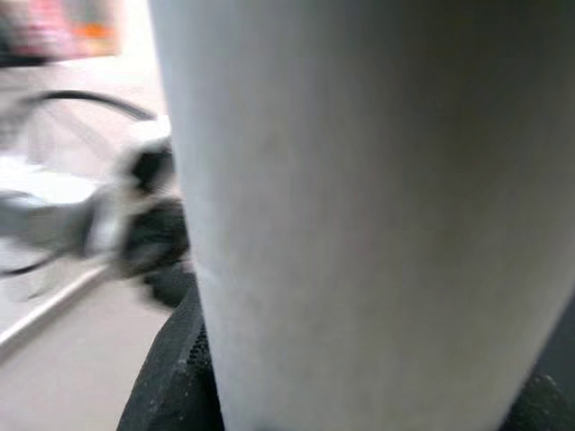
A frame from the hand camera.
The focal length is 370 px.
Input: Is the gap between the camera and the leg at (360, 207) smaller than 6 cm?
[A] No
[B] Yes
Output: B
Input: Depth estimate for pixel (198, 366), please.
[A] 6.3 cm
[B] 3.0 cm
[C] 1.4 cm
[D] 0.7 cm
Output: A
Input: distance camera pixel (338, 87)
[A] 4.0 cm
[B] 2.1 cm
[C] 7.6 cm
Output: A
